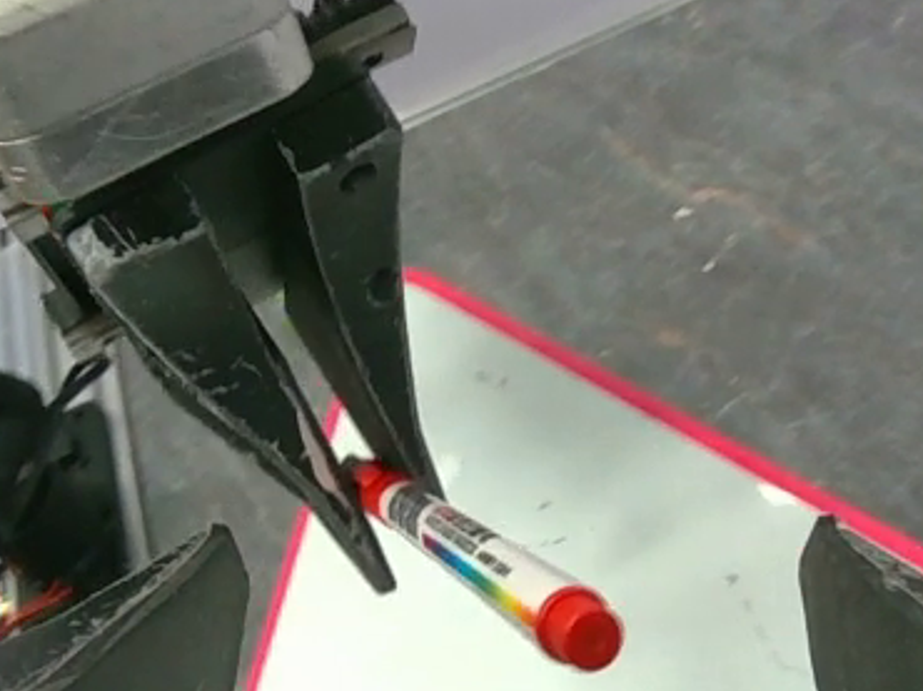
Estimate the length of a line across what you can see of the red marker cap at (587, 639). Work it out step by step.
Physical span ≈ 1.2 cm
Opposite edges: (547, 599), (611, 663)
Span in the image = √((611 − 547)² + (663 − 599)²) = 91 px
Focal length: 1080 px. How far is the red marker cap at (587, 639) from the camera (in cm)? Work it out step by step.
Depth = focal length × physical span / span in the image = 1080 × 1.2 / 91 = 14.2 cm
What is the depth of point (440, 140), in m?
0.773
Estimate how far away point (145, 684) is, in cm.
10.4
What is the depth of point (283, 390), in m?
0.223
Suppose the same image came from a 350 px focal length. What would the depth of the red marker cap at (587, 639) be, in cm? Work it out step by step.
Depth = focal length × physical span / span in the image = 350 × 1.2 / 91 = 4.6 cm
